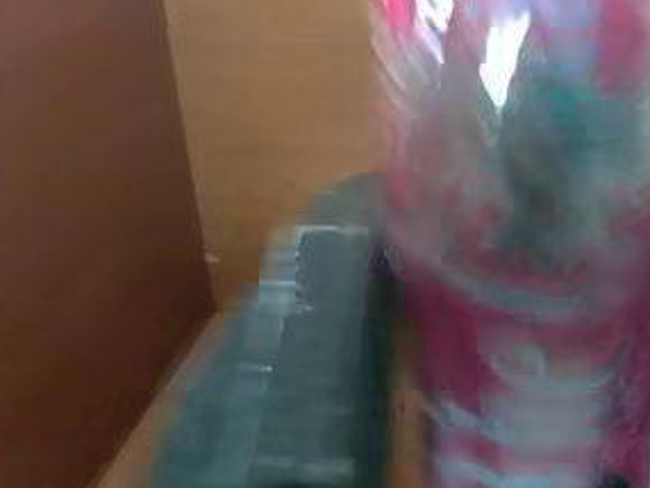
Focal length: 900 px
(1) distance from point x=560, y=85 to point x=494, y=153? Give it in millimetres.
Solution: Roughly 7 mm in a straight line.
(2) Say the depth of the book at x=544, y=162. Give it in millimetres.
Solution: Depth: 66 mm.
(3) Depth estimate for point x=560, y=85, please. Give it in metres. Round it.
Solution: Estimated at 0.06 m.
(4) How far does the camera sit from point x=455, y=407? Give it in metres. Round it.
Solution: It's about 0.08 m away.
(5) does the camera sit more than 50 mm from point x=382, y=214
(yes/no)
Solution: Yes
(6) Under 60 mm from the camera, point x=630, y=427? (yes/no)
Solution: No
